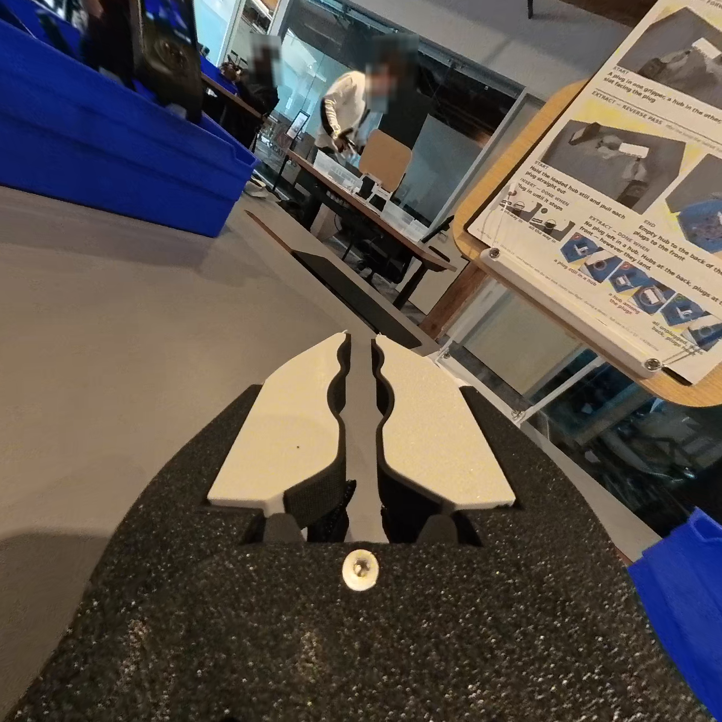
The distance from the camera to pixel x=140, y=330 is 19.5 centimeters.
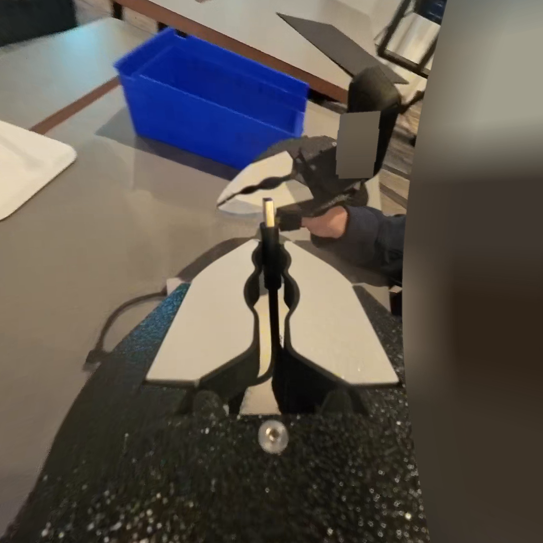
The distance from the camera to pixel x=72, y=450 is 5.2 centimeters.
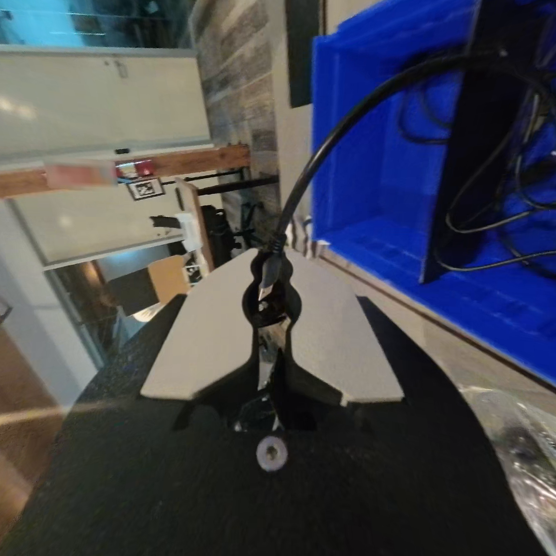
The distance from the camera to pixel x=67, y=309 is 350.5 centimeters.
